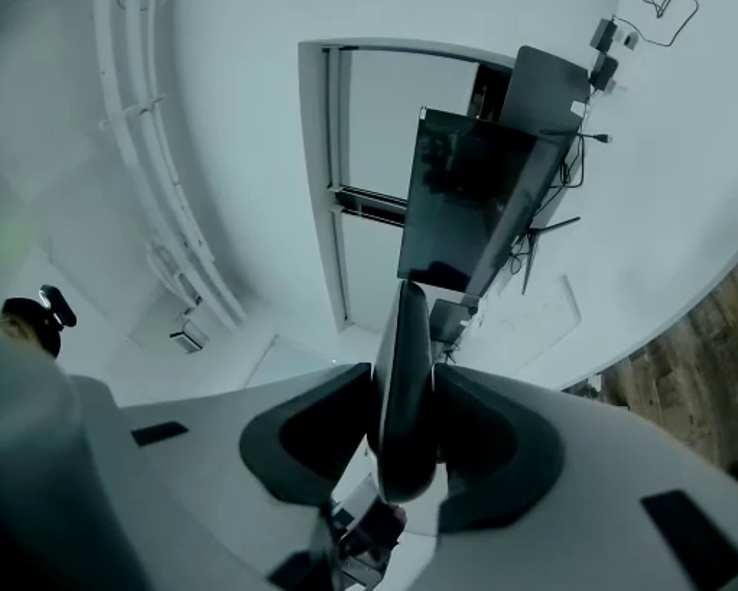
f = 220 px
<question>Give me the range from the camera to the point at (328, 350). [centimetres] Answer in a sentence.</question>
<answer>The estimated depth of the point at (328, 350) from the camera is 221 cm.</answer>
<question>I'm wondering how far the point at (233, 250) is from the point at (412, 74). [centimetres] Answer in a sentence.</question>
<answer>A straight line from the point at (412, 74) to the point at (233, 250) would be 203 cm long.</answer>
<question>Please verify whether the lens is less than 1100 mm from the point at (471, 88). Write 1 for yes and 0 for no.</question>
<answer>1</answer>
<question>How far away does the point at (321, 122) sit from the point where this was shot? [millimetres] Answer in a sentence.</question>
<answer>The camera sees the point at (321, 122) at a depth of 838 mm.</answer>
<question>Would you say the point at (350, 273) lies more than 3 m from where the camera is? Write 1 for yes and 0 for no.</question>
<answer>0</answer>
